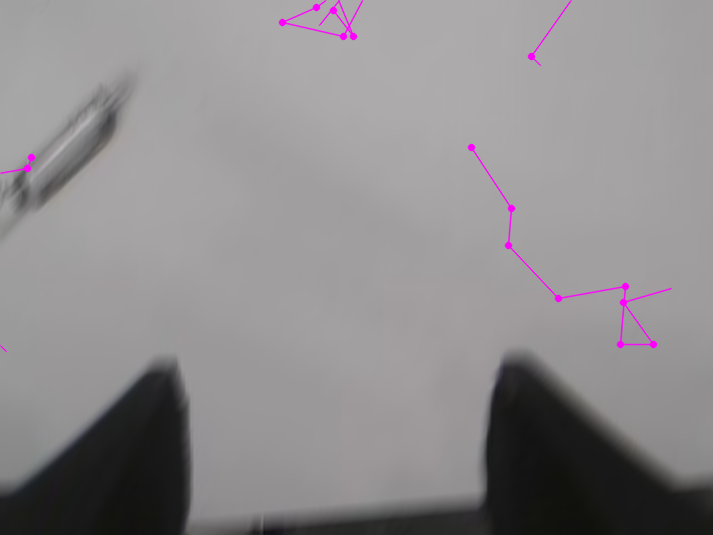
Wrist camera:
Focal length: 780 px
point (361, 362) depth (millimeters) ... 340
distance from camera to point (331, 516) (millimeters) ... 349
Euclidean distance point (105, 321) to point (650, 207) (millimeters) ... 239
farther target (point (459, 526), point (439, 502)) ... point (459, 526)
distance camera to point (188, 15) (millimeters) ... 312
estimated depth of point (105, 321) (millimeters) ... 325
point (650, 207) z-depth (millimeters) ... 346
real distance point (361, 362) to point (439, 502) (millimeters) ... 73
